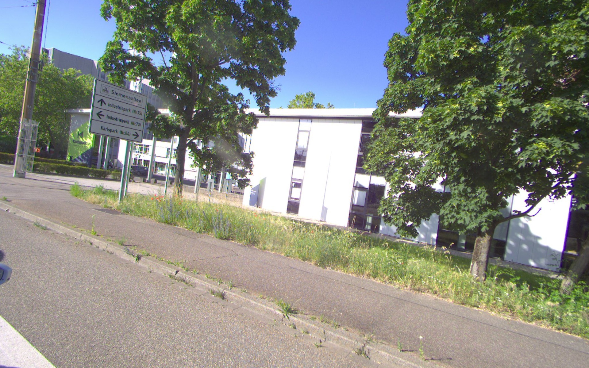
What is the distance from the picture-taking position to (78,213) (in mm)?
8749

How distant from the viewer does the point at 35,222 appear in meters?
7.22

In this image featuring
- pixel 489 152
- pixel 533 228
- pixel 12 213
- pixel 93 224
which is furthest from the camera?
pixel 533 228

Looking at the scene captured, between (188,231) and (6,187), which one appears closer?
(188,231)

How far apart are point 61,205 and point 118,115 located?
3.52 metres

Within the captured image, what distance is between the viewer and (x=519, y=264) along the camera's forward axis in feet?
55.0

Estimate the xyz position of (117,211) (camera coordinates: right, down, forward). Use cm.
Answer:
(-631, 64, 1068)

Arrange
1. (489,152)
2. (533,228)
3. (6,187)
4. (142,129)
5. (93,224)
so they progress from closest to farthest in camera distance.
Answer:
(489,152), (93,224), (142,129), (6,187), (533,228)

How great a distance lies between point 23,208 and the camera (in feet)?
27.8

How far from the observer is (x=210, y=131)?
14.5 m

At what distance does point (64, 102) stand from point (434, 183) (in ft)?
178

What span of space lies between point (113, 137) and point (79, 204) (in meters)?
2.57

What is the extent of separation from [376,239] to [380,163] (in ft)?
29.3

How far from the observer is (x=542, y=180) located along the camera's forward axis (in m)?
5.83

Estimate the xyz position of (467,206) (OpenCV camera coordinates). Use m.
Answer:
(3.53, 0.28, 6.21)

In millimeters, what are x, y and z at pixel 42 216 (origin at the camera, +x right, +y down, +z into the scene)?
(-6259, 583, 7466)

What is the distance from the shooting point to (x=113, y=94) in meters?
10.7

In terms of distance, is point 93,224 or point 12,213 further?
point 12,213

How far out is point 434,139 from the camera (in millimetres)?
5350

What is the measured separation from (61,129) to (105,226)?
5233 cm

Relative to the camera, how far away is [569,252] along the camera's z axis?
15.9 m

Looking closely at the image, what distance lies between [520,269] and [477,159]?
11.9 meters

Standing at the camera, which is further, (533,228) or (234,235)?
(533,228)
